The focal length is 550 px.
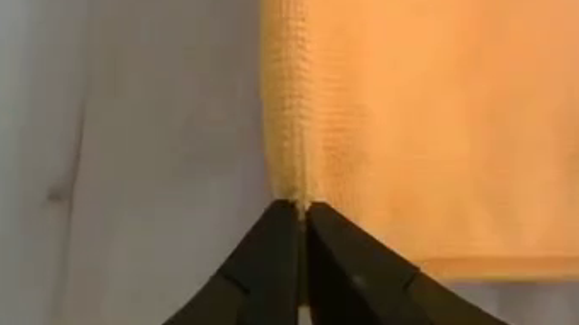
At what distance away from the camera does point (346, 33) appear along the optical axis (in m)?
0.153

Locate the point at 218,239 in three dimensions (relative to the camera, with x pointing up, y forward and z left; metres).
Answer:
(-0.020, 0.148, 0.019)

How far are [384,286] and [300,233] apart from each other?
2.2 cm

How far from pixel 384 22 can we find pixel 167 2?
6.3 centimetres

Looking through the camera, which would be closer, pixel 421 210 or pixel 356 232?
pixel 356 232

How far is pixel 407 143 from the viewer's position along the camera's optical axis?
0.152m

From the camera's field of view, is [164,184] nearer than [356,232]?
No

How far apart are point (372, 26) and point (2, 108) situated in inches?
4.19

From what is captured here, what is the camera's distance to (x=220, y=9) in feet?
0.525

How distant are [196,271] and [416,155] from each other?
66mm

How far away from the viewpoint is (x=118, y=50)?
156 mm

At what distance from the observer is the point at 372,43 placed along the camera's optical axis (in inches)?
6.09

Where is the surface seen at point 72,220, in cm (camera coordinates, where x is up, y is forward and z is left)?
(-1.5, 14.7, 5.8)

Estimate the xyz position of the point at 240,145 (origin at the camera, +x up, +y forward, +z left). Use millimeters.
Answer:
(5, 153, 14)

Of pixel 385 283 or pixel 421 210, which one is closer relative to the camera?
pixel 385 283

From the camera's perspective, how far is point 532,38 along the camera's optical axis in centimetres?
16.3

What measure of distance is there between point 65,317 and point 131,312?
17mm

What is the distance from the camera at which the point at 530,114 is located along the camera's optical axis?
0.523ft

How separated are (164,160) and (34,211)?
0.037 m

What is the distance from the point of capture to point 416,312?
67 millimetres

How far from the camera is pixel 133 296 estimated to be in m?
0.145
